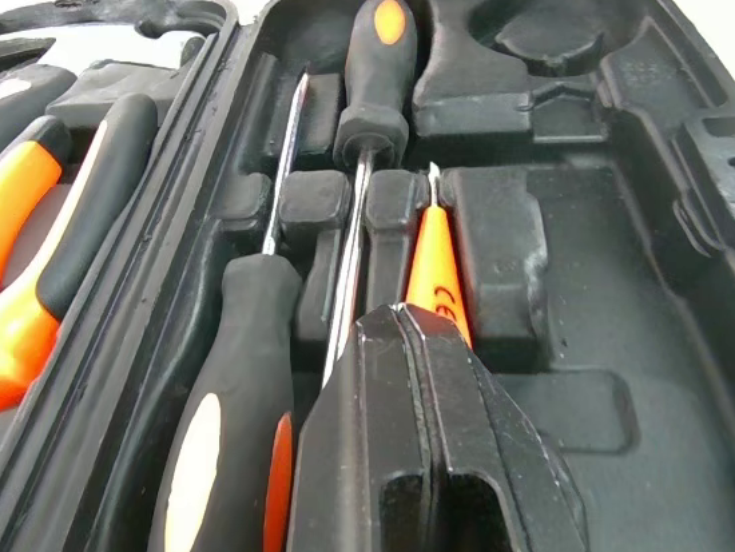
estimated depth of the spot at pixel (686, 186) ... 12 centimetres
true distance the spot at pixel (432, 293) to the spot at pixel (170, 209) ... 7 centimetres
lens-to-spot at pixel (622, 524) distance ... 10 centimetres
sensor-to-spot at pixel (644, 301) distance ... 12 centimetres
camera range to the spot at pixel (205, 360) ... 11 centimetres
